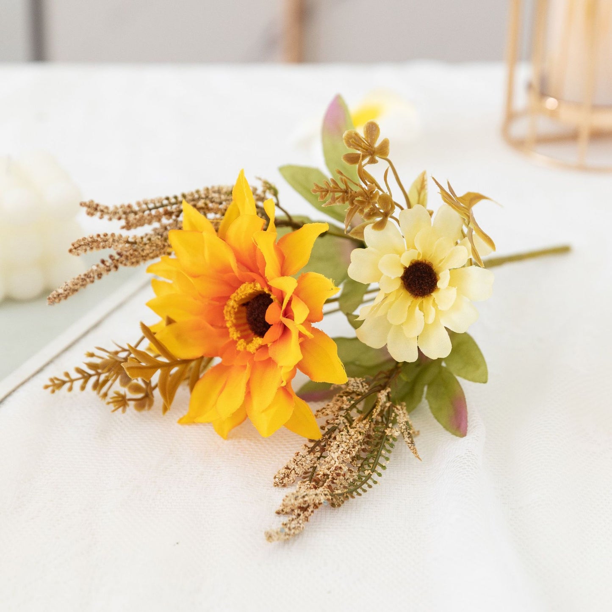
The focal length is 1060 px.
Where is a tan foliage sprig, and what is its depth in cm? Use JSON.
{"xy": [148, 240], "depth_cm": 37.7}
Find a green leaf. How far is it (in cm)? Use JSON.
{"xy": [353, 364], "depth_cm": 39.2}
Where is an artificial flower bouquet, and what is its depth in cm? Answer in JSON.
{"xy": [281, 302], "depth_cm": 35.2}
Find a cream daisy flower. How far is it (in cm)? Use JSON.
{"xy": [418, 284], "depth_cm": 35.0}
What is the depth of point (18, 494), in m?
0.36
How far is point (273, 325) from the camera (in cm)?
35.2
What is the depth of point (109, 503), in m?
0.36
